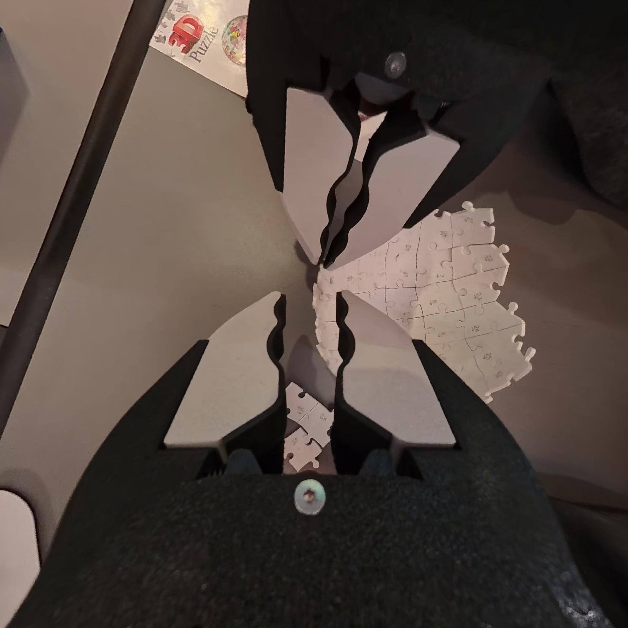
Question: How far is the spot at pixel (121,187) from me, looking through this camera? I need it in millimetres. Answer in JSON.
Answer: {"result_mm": 217}

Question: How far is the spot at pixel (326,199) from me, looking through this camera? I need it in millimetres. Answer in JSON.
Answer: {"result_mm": 121}

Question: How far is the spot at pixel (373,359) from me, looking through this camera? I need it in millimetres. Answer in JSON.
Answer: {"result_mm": 85}

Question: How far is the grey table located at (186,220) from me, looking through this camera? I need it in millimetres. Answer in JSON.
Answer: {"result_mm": 220}

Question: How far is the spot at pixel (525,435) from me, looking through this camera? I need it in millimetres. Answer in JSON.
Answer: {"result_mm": 234}

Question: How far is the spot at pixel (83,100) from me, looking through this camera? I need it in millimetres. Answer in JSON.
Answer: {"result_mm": 216}

